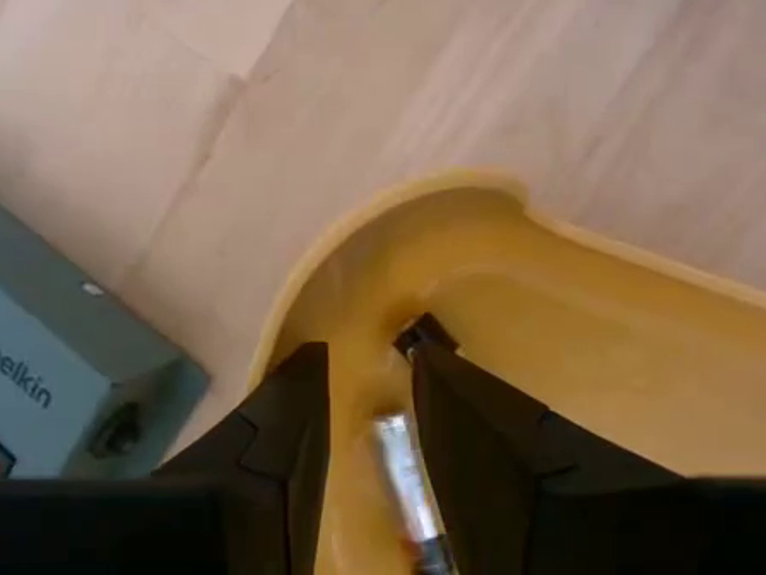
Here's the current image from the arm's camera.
Which way to the silvery cylindrical battery from the tool tip, left or right? Tell me briefly.
=> Right, judging by the image.
